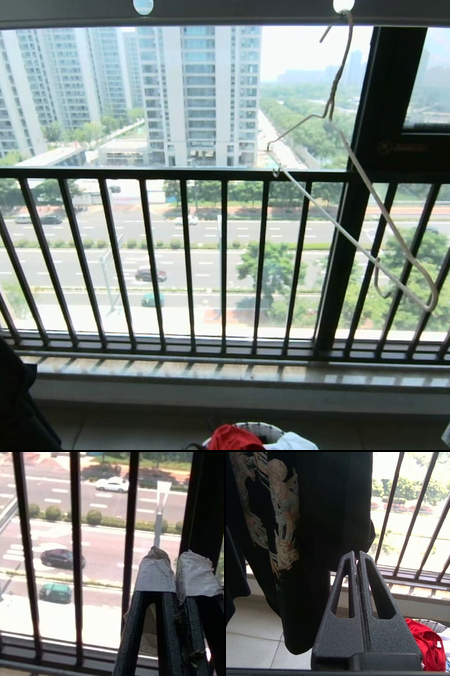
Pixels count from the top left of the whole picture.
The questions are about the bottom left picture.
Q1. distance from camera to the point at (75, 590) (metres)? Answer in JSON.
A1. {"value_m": 1.111}

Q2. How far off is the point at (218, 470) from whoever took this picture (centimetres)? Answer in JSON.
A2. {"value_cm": 85.5}

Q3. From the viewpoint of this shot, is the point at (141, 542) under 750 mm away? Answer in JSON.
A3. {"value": false}

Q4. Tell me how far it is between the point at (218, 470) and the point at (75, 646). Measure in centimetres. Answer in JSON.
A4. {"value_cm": 70.3}

